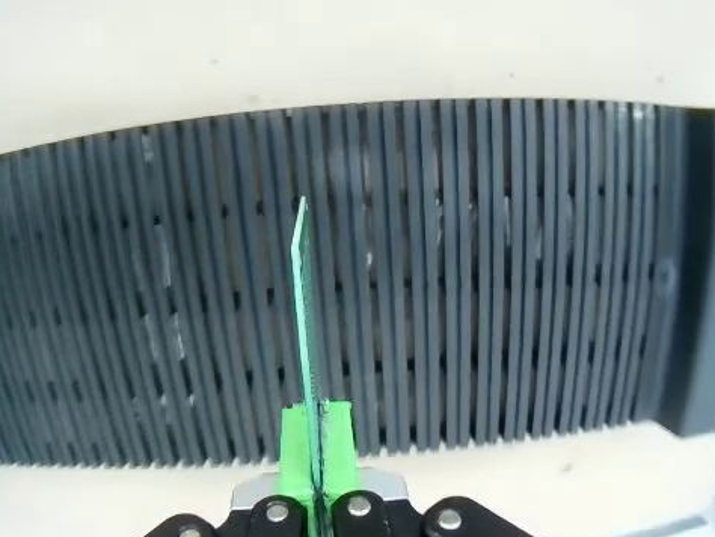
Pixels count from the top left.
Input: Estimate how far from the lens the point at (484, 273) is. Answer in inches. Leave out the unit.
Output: 9.8
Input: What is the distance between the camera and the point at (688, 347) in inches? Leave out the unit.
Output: 9.8
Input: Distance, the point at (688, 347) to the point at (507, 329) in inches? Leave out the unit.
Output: 4.0
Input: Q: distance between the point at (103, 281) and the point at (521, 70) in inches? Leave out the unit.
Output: 8.8
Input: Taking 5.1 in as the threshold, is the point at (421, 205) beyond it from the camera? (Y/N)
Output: Y
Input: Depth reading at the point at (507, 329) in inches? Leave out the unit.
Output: 10.3
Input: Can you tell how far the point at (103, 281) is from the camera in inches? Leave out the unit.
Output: 9.6
